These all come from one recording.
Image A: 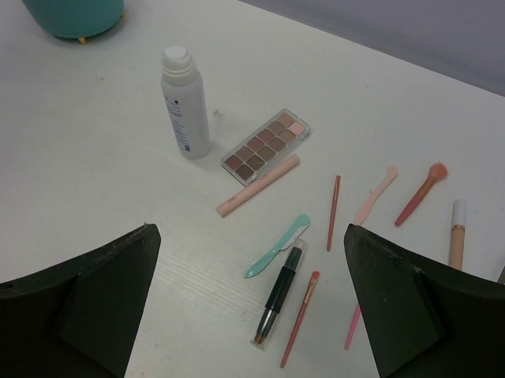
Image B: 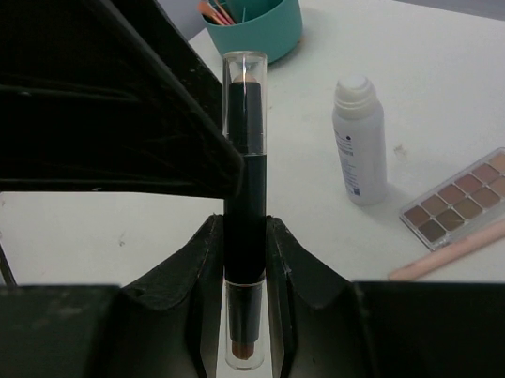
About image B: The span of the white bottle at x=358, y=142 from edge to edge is 0.04 metres.
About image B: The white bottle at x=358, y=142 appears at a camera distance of 0.32 metres.
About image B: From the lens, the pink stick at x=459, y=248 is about 0.33 metres away.
